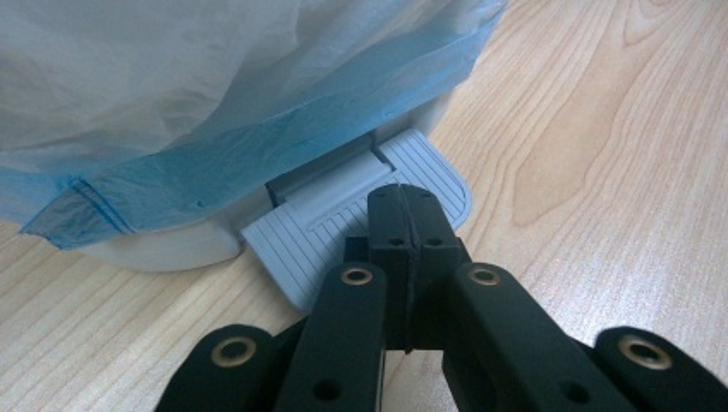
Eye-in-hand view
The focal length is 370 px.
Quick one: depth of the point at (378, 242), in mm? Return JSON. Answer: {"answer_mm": 78}
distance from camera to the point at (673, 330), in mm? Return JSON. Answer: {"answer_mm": 111}
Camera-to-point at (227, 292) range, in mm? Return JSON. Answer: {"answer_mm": 116}
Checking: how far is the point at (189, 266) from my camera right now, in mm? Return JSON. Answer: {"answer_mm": 114}
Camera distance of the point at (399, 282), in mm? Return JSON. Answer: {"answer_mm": 77}
